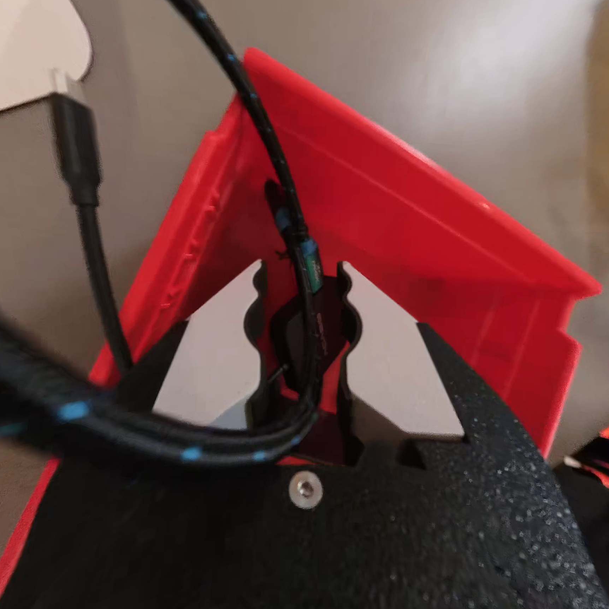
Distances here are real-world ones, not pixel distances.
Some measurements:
distance from point (603, 423) to point (581, 233) is roughly 0.218 m
From where the picture was taken, point (425, 171) is about 0.122 m away.
Between point (341, 607) and point (354, 550), the distance is 0.006 m.
The scene depth at point (603, 423) is 0.334 m.
Of point (341, 607) and point (581, 233), the one nearer the lens is point (341, 607).
The scene depth at point (377, 323) is 0.094 m.
Seen from the camera, point (354, 550) lies at a depth of 0.045 m.
